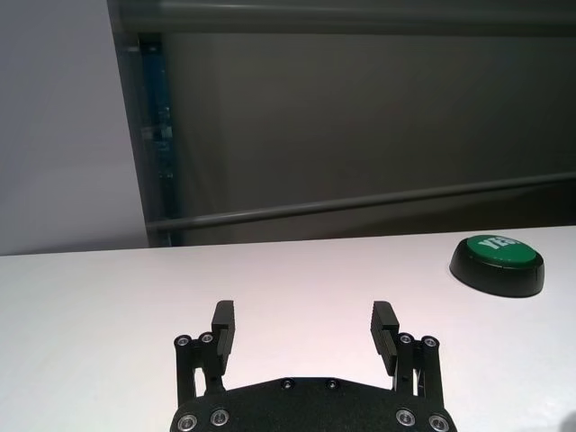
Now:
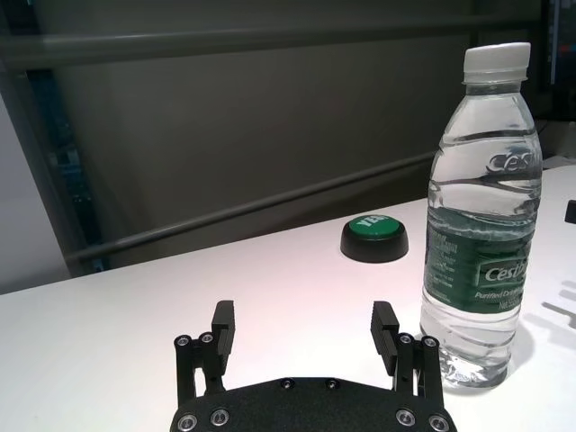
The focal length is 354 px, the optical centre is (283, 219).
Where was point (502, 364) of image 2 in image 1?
out of view
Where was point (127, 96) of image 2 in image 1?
[223, 77]
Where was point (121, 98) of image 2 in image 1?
[218, 78]
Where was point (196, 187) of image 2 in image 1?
[276, 176]
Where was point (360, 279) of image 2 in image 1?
[459, 300]
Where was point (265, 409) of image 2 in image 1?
on the gripper
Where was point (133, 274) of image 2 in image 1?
[210, 252]
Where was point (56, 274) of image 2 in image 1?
[136, 241]
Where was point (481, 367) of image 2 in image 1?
out of view
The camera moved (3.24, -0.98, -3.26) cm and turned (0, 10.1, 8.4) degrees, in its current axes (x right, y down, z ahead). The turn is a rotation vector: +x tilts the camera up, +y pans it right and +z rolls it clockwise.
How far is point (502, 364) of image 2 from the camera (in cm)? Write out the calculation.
Same point in image 1: out of view, so can't triangulate
Estimated depth ≈ 25.9 cm
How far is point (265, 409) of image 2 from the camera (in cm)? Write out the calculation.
Same point in image 1: it moves with the camera, so can't triangulate
Estimated depth ≈ 10.0 cm
